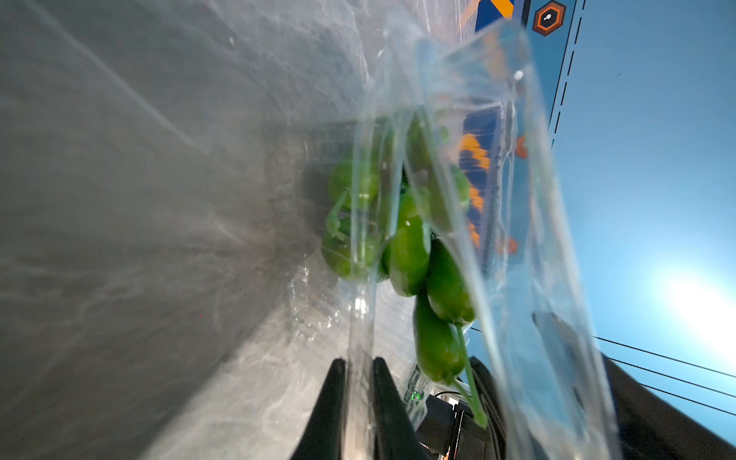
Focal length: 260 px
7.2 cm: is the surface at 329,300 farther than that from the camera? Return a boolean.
True
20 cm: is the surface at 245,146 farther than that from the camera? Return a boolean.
False
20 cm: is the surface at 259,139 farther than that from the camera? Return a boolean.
False
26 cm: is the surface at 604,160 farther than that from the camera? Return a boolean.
True
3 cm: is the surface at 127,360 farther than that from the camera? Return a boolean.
True
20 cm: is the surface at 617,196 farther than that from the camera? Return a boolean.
True
